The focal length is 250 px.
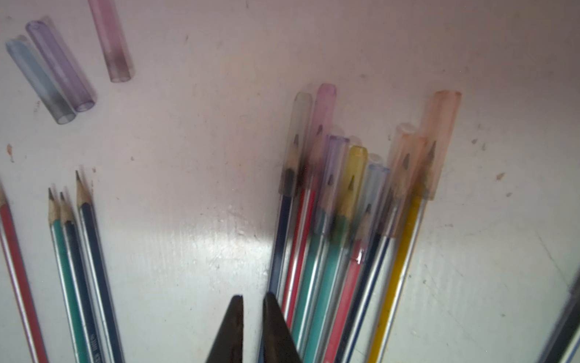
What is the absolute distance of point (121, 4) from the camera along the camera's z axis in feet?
0.370

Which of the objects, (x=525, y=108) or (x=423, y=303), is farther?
(x=423, y=303)

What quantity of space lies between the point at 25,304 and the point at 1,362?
0.197ft

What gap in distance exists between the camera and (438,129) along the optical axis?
5.07 inches

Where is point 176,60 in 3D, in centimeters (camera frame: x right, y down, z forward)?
(-6.0, -5.9, 11.9)

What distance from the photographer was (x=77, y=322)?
0.147 m

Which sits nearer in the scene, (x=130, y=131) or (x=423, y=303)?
(x=130, y=131)

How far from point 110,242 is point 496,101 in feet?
0.714

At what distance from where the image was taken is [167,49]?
0.118m

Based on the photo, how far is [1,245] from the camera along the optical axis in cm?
14.0

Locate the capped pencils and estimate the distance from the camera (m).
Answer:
(339, 240), 0.140 m

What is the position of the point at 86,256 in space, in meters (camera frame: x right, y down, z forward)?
(-0.129, 0.044, 0.141)

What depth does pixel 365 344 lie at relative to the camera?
0.154 m

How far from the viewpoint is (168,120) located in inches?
4.93

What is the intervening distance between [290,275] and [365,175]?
0.065 meters

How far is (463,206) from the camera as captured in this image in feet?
0.450

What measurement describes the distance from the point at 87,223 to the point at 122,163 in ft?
0.138
